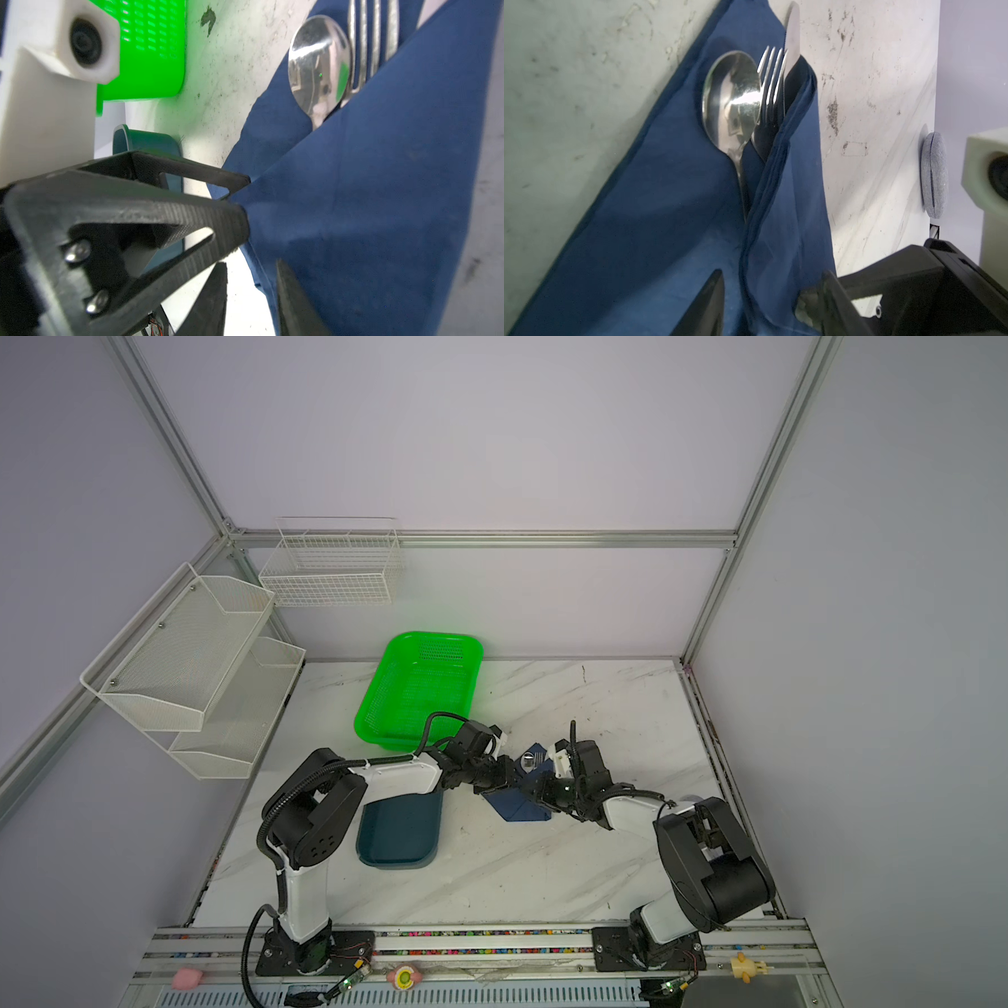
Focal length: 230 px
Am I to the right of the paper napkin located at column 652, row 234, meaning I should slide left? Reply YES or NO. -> YES
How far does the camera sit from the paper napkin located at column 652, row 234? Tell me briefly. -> 3.8 inches.
